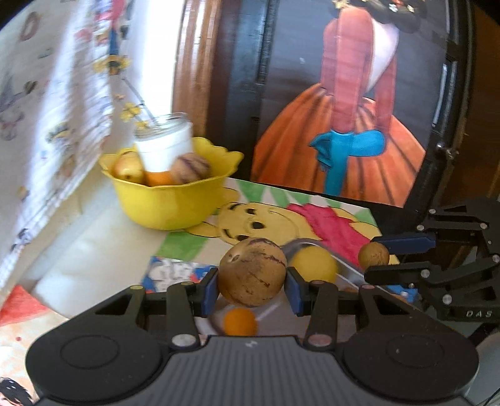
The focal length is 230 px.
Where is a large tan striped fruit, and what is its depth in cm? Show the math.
Pixel: (190, 166)
Edges: (170, 172), (208, 162)
Size in pixels = sqrt((208 - 170)^2 + (172 - 162)^2) = 39 px
Actual size ≈ 4.9 cm
Depth = focal length * actual size / size in pixels = 230 * 4.9 / 39 = 28.9 cm
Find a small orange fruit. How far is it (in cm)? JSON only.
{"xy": [240, 322], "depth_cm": 20.2}
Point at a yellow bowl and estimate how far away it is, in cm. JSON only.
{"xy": [179, 206], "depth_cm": 29.3}
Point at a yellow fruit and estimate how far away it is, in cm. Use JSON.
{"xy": [129, 169], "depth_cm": 29.9}
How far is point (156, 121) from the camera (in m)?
0.29
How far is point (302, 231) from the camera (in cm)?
39.2
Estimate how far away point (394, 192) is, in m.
0.74
